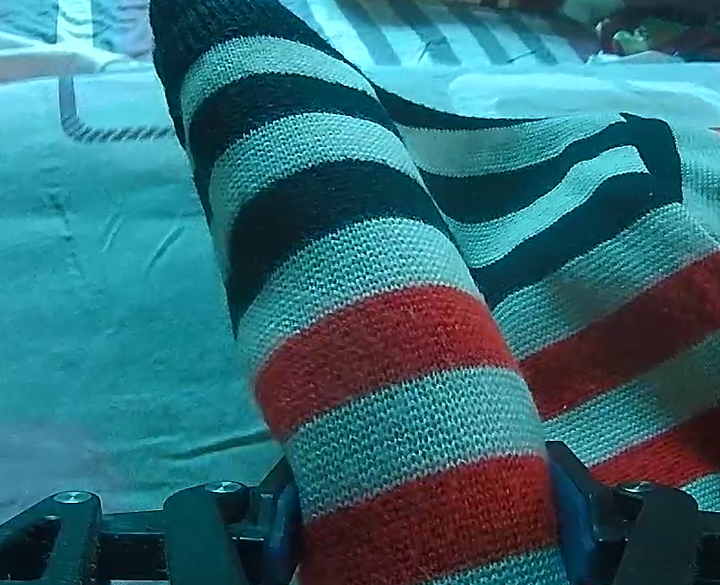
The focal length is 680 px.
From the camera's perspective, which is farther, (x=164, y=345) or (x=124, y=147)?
(x=124, y=147)

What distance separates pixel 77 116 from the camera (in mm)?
305

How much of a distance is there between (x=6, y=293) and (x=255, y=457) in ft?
0.387

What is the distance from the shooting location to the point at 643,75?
18.71 inches

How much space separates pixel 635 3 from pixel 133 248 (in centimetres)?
129.8

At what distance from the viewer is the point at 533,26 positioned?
1.196 metres

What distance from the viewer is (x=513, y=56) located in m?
1.100

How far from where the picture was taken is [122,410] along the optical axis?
0.222 meters

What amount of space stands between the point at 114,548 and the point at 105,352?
14.8 centimetres

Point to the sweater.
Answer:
[523, 246]

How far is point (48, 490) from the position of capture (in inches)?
7.76

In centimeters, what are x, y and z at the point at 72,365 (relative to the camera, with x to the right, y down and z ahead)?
(-10.4, 2.6, 22.7)

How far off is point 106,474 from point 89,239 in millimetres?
103

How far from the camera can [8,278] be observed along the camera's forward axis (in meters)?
0.243

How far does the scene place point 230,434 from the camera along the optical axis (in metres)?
0.226

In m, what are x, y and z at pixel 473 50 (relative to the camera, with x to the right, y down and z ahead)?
(0.185, -0.410, 1.081)

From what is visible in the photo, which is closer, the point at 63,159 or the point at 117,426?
the point at 117,426
